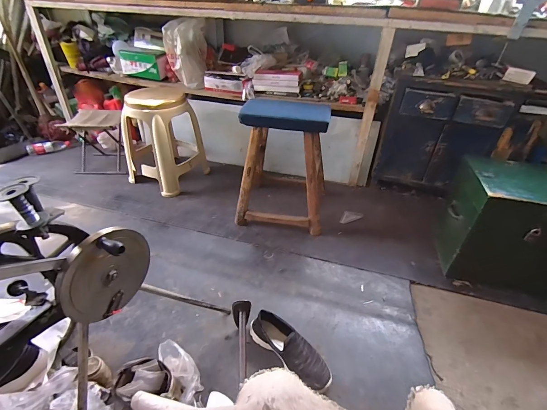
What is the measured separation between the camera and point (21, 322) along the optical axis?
0.41 meters

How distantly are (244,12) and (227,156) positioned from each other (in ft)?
2.13

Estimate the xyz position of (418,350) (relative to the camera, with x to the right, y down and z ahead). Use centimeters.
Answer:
(41.6, 41.8, 83.5)

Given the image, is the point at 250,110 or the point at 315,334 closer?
the point at 315,334

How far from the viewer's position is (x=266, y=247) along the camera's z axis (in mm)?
1112

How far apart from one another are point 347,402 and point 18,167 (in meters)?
1.67

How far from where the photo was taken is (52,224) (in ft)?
1.37

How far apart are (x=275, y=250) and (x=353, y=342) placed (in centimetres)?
41.7

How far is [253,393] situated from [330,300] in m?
0.56

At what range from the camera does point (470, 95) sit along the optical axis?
1105 mm

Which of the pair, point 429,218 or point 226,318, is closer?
point 226,318

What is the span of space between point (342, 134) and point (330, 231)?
18.63 inches

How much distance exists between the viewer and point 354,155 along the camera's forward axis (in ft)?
4.47

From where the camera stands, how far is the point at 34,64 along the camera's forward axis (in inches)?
57.98

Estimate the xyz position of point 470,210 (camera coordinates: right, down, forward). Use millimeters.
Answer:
(640, 18, 941)

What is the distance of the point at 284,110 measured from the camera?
3.395ft

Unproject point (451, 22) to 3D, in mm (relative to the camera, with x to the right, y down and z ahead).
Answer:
(598, -613, 974)

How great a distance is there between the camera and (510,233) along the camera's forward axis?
2.982 feet

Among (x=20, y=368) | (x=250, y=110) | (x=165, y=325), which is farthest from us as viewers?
(x=250, y=110)

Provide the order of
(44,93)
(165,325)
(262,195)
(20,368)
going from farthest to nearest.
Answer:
(44,93) → (262,195) → (165,325) → (20,368)

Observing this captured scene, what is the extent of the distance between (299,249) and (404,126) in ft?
2.30

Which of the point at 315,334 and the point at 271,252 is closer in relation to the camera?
the point at 315,334

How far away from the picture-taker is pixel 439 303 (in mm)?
963
